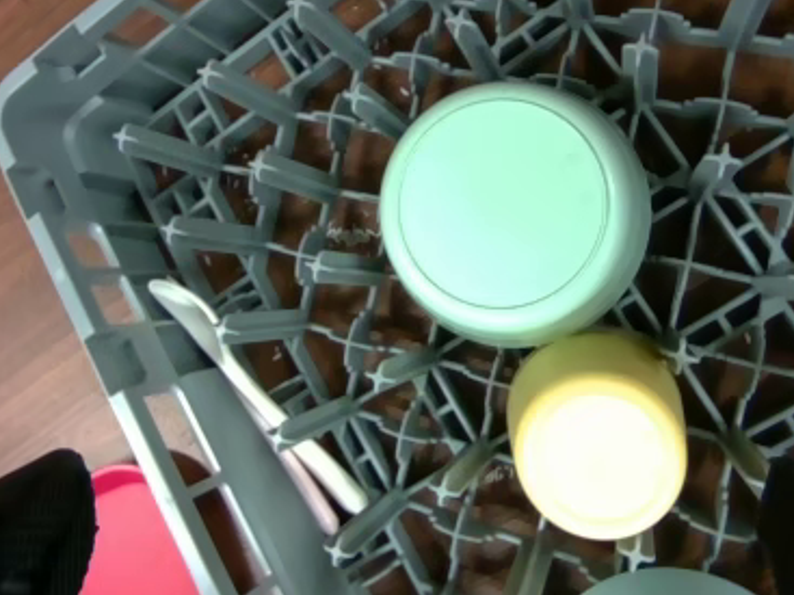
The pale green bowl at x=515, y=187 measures 4.2 in across.
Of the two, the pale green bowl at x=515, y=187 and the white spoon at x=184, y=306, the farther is the white spoon.
